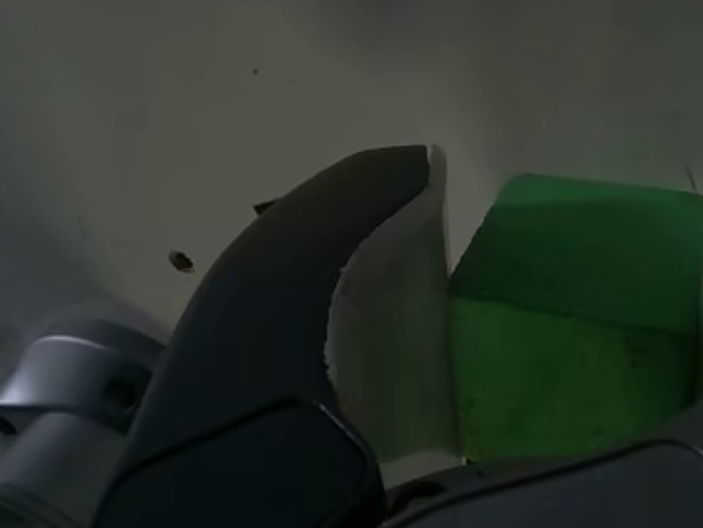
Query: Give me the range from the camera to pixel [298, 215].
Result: 98 mm
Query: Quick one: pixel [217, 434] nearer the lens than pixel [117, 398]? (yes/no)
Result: yes
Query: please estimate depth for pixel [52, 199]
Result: 255 mm
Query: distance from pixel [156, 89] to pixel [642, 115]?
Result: 123 mm
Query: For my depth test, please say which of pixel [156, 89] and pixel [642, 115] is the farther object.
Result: pixel [156, 89]
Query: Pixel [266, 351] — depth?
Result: 81 mm
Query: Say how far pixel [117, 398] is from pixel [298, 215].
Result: 207 mm
